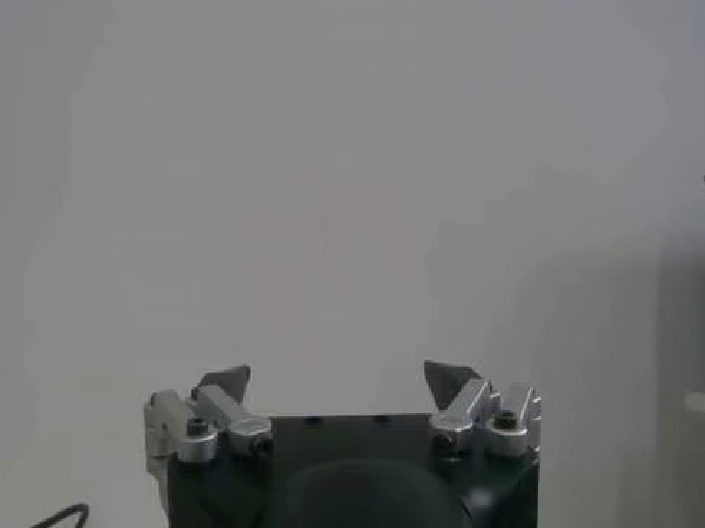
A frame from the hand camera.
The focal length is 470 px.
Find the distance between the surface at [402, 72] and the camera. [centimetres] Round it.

58 cm

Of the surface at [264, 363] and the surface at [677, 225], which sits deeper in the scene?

the surface at [677, 225]

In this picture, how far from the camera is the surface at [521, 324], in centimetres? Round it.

56 cm

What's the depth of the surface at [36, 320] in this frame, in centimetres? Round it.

49 cm

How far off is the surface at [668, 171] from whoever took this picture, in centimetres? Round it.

61 cm

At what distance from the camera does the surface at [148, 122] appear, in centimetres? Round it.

53 cm

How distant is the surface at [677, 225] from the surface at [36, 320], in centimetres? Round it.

76 cm

